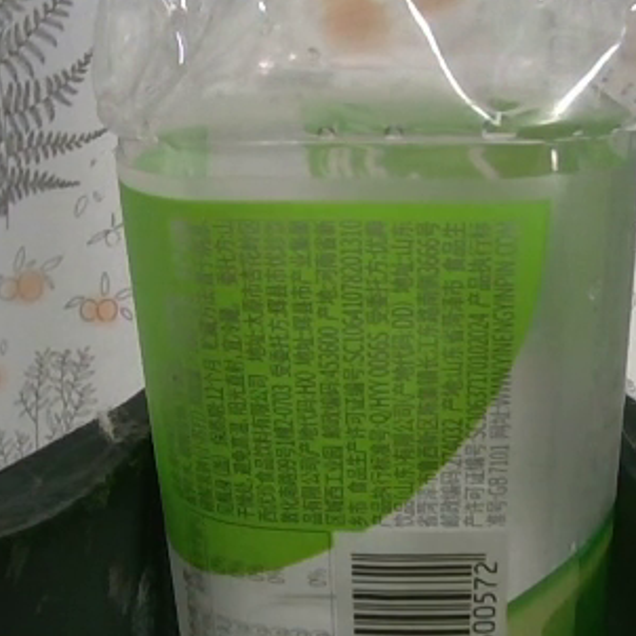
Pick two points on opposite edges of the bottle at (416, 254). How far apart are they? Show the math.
Actual size ≈ 4.7 cm
Opposite edges: (129, 254), (632, 254)
Apparent size = 632 - 129 = 503 px
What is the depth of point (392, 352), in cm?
7.1
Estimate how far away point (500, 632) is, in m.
0.080
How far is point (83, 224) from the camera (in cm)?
36.2
